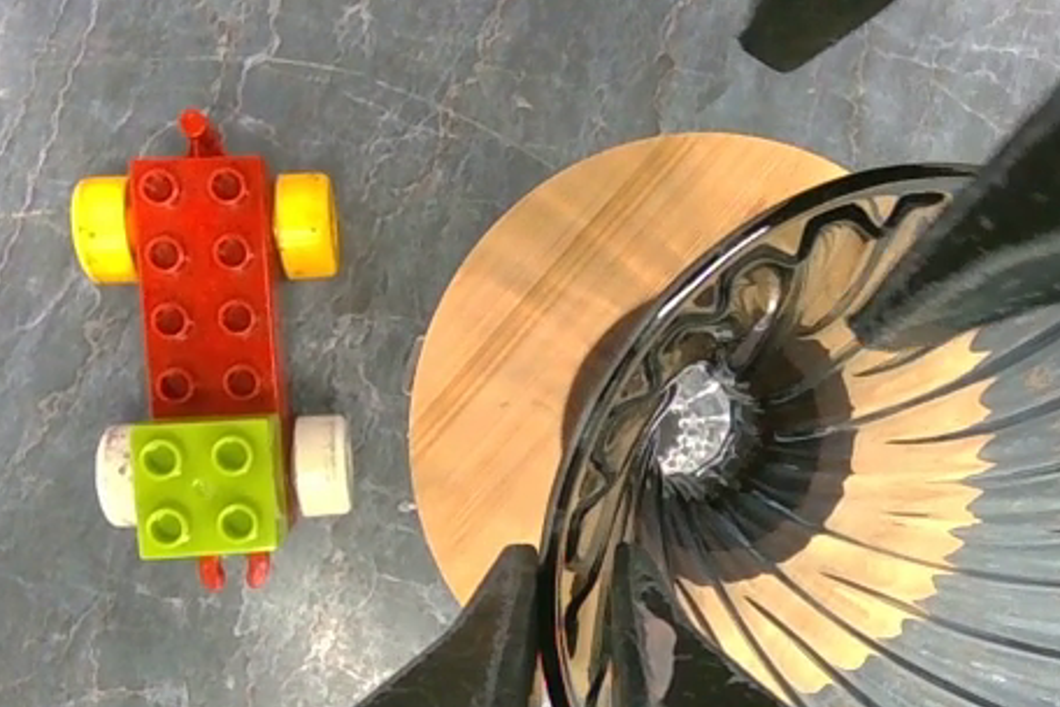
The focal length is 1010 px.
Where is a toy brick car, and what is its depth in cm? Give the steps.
Pixel: (205, 475)
Endpoints: (196, 110), (225, 555)
Span in pixels = √((225 − 196)² + (555 − 110)²) = 446 px
Real span ≈ 10.8 cm
Distance = focal length × real span / span in pixels = 1010 × 10.8 / 446 = 24.5 cm
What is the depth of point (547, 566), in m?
0.139
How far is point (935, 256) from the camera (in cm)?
11.5
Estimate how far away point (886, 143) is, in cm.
30.1
